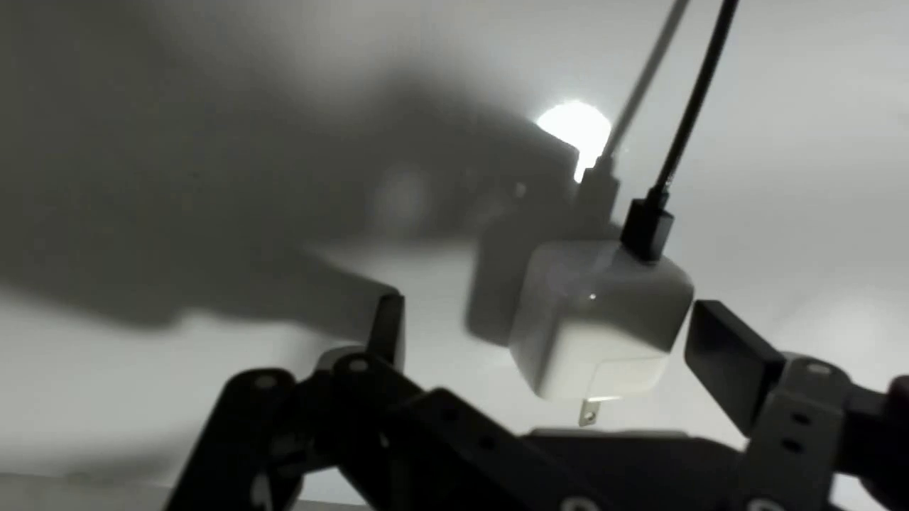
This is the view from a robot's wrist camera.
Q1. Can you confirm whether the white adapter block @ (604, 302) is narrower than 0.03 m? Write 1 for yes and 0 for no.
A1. 0

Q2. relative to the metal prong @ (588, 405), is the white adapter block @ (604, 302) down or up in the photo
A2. up

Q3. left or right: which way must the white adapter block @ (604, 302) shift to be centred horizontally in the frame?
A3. left

